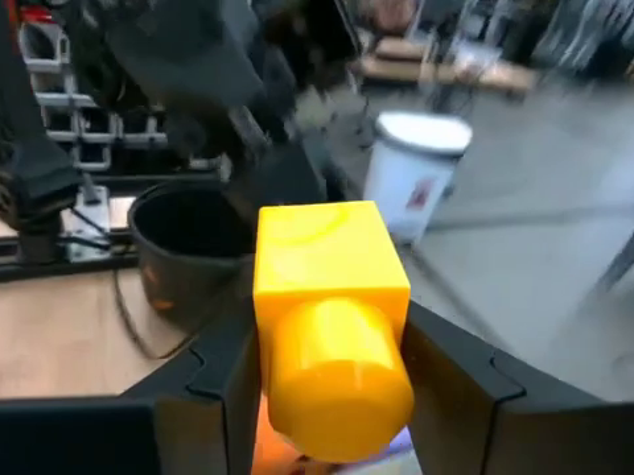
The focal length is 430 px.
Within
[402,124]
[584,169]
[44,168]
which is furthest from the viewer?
[584,169]

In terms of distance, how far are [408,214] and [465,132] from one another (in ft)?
1.552

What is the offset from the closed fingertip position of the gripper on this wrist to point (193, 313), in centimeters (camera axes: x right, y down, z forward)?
(-14.1, 6.6, 35.7)

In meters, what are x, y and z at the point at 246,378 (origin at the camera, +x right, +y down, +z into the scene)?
(-0.012, 0.023, 0.070)

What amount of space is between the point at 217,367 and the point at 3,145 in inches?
20.27

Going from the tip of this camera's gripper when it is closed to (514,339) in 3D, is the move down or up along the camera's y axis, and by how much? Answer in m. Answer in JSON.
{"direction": "down", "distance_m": 0.424}

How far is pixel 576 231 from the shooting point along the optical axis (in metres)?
2.843

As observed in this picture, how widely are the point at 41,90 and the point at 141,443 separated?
227.0cm

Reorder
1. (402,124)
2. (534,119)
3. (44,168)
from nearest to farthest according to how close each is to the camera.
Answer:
(44,168), (402,124), (534,119)

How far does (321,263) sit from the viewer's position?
0.096 m

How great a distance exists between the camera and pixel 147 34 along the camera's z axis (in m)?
0.179

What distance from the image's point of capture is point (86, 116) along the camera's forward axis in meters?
1.952

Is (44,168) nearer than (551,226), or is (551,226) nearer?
(44,168)

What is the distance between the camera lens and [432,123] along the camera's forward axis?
2121mm

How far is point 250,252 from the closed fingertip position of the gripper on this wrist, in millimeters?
446

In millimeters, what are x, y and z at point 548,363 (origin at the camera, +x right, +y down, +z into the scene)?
(954, 522, 1820)

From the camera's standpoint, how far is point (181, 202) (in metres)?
0.540

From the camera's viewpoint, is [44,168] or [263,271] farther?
[44,168]

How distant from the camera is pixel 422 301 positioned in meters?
1.979

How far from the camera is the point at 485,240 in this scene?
8.279 feet

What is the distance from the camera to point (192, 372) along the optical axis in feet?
0.210

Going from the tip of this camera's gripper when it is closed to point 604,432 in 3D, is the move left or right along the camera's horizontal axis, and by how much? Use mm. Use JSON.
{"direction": "right", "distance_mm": 25}

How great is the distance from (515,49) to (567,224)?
371.9 cm

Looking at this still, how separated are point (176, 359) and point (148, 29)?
16.3 centimetres

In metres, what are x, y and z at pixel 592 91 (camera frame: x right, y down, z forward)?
(3.560, -1.894, 5.774)

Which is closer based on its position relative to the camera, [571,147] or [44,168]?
[44,168]

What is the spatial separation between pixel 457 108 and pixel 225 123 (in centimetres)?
297.0
